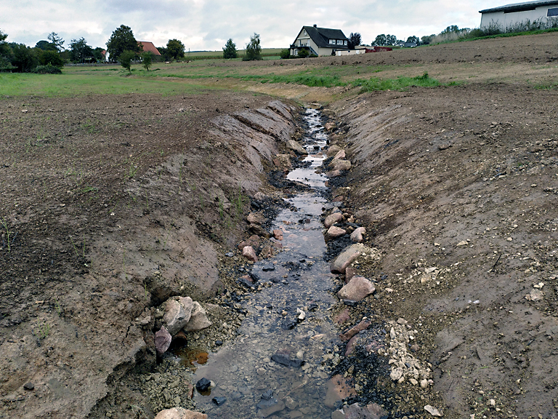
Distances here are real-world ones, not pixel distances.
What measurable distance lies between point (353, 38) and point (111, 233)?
7988 centimetres

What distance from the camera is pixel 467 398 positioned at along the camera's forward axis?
12.3 ft

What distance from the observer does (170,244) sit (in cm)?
617

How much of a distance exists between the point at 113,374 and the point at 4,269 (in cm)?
207

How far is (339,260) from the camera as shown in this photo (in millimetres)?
7044

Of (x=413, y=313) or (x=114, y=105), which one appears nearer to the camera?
(x=413, y=313)

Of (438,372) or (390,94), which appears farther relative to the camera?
(390,94)

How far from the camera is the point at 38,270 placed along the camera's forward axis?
469 centimetres

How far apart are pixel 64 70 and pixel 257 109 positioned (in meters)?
61.3

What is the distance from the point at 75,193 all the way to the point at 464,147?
8697 mm

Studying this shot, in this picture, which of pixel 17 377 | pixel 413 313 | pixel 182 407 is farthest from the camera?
pixel 413 313

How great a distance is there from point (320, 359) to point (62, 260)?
3.80 m

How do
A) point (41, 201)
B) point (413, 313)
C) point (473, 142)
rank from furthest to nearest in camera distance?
point (473, 142) → point (41, 201) → point (413, 313)

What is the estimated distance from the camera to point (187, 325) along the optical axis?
5.33 metres

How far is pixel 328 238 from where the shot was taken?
8.22 m

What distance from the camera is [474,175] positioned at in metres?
7.42

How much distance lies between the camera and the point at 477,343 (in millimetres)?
4181

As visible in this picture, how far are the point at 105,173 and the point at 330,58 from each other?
45032mm

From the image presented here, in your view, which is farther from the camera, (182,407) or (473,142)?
(473,142)

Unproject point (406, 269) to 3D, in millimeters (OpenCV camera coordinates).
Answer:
(2166, 1016, 6075)

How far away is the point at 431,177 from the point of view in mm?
8319

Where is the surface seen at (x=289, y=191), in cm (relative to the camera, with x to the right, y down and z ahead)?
(33, -55, 1101)

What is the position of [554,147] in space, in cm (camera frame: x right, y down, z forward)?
(552, -125, 716)
